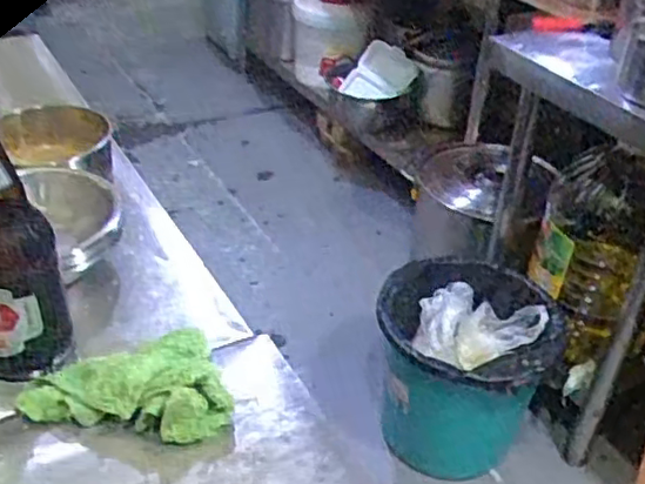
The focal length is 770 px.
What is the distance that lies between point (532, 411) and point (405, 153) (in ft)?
4.629

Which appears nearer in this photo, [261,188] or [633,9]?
[633,9]

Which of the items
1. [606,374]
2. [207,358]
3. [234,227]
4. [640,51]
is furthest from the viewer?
[234,227]

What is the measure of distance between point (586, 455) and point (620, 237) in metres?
0.485

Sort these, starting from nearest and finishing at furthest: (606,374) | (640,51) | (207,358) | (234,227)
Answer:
(207,358)
(640,51)
(606,374)
(234,227)

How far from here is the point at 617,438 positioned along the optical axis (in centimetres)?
162.4

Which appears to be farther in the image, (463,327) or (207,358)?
(463,327)

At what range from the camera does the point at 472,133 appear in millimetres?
2006

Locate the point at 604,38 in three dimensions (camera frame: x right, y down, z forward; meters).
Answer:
(0.566, -0.409, 1.526)

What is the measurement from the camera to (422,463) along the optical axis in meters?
1.631

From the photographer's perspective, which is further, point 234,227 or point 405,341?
point 234,227

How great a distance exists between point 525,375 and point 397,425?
0.357 meters

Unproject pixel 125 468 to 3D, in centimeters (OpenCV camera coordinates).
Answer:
(-14.3, 16.4, 56.2)

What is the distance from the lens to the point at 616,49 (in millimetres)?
1269

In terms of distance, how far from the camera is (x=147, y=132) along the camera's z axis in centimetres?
259.1

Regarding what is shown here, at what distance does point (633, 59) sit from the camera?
1.232 metres

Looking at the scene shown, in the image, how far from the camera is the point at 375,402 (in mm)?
1725

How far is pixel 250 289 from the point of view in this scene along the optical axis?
6.888 ft

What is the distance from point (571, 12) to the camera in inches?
61.96

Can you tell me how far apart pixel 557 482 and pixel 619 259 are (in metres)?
0.492

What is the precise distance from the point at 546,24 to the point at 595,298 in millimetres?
557

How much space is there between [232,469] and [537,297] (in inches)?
44.00

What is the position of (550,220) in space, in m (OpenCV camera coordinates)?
(0.487, -0.046, 1.627)
